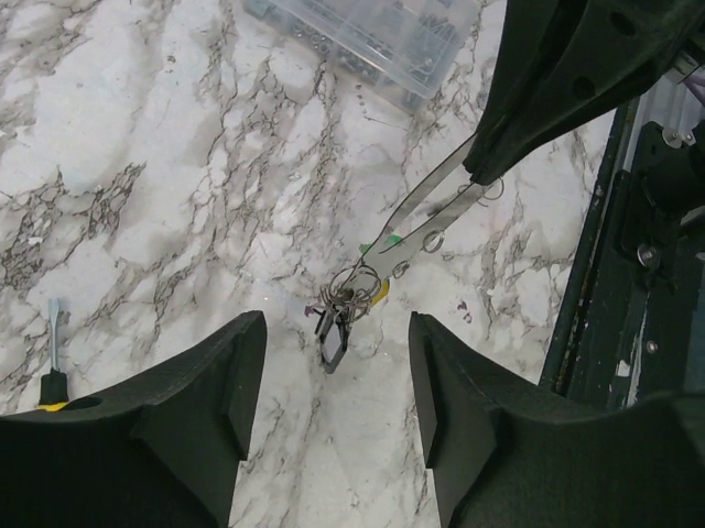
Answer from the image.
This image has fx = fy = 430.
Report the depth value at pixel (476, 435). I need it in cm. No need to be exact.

That's 7 cm.

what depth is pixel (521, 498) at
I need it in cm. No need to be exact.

6 cm.

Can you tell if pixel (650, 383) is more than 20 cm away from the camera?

Yes

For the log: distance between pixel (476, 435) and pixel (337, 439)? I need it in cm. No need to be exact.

About 27 cm.

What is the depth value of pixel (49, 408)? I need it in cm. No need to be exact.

Pixel (49, 408) sits about 25 cm away.

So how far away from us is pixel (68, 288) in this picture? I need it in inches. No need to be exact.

11 in or so.

